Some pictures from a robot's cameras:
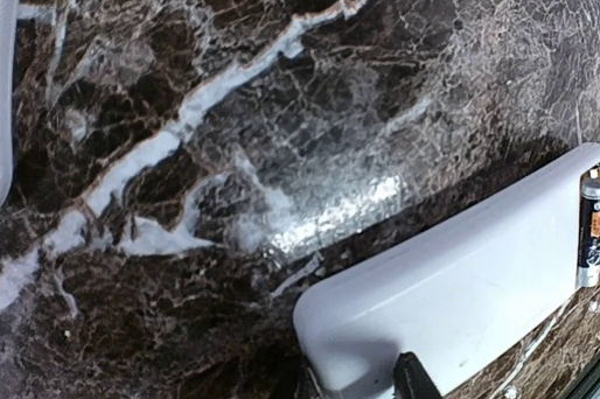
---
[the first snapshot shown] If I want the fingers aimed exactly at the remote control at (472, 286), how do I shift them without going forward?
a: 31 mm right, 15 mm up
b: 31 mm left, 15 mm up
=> a
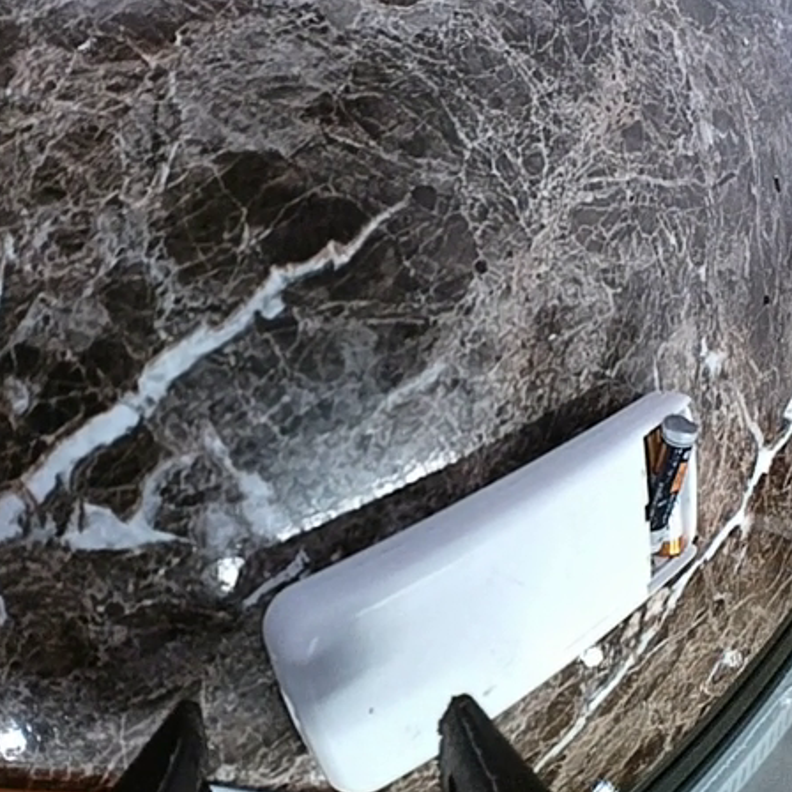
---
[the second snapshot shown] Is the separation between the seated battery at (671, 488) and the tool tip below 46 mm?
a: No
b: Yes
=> a
